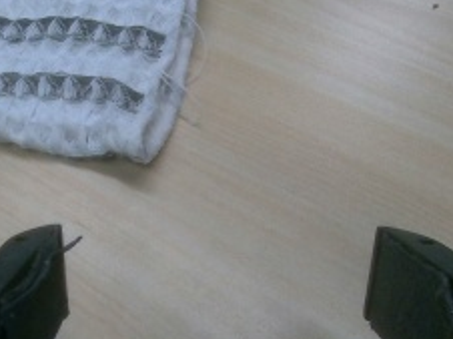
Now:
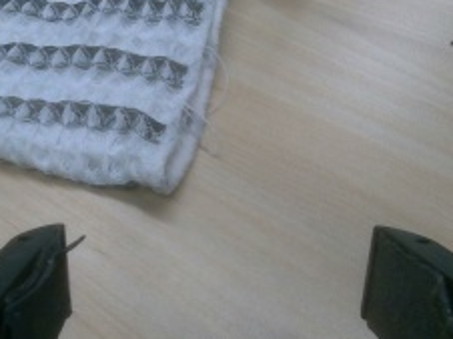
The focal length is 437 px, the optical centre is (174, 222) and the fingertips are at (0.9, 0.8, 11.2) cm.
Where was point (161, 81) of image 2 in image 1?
[138, 50]
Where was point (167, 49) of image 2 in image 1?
[144, 18]
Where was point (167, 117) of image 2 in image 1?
[145, 87]
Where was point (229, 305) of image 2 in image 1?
[210, 273]
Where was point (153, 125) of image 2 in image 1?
[131, 95]
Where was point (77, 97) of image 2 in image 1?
[52, 69]
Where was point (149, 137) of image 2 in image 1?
[126, 107]
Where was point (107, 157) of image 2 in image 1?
[83, 128]
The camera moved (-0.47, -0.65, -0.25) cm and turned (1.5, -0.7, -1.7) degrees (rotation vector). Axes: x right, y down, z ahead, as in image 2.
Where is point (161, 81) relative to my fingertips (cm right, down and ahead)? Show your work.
In image 1: (138, 50)
Lens distortion: small
Without the rotation = (138, 50) rotated by (-1.5, 0.7, 1.7) degrees = (149, 62)
Shift in y = 62 - 81 = -19 px
Pixels from centre = 62 - 222 = -160 px
Depth = (focal length * move down - pixels from centre * move ahead) / shift = (437 * (-0.65) - (-160) * (-0.25)) / (-19) = (-284.05 - 40) / (-19) = -324.05 / (-19) = 17.1 cm
Right of the camera = (x - centre x) * depth / focal length = (161 - 174) * 17.1 / 437 = -0.5 cm
Down from the camera = (y - centre y) * depth / focal length = (81 - 222) * 17.1 / 437 = -5.5 cm
From the fingertips = (right, down, depth) - fingertips = (-0.5, -5.5, 17.1) - (0.9, 0.8, 11.2) = (-1.4, -6.3, 5.9) cm
Would the fingertips close on that exact spot? no
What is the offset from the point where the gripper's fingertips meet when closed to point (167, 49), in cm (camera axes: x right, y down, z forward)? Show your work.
In image 1: (144, 18)
Lens distortion: small
Without the rotation = (144, 18) rotated by (-1.5, 0.7, 1.7) degrees = (155, 31)
Shift in y = 31 - 49 = -18 px
Pixels from centre = 31 - 222 = -191 px
Depth = (focal length * move down - pixels from centre * move ahead) / shift = (437 * (-0.65) - (-191) * (-0.25)) / (-18) = (-284.05 - 47.75) / (-18) = -331.8 / (-18) = 18.4 cm
Right of the camera = (x - centre x) * depth / focal length = (167 - 174) * 18.4 / 437 = -0.3 cm
Down from the camera = (y - centre y) * depth / focal length = (49 - 222) * 18.4 / 437 = -7.3 cm
From the fingertips = (right, down, depth) - fingertips = (-0.3, -7.3, 18.4) - (0.9, 0.8, 11.2) = (-1.2, -8.1, 7.2) cm
Would the fingertips close on that exact spot? no
